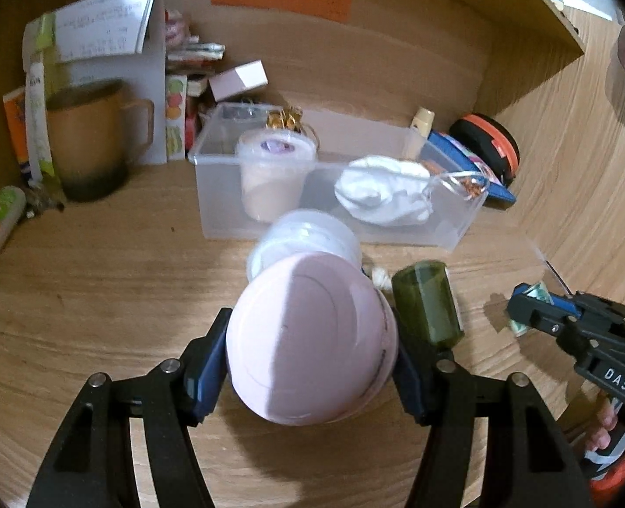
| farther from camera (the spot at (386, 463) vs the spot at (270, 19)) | spot at (270, 19) |
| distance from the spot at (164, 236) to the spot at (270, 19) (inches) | 13.3 |
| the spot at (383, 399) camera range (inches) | 5.5 |
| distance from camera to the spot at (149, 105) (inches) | 7.9 |
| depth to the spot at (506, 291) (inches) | 9.3 |
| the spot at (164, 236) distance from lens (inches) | 7.8 |
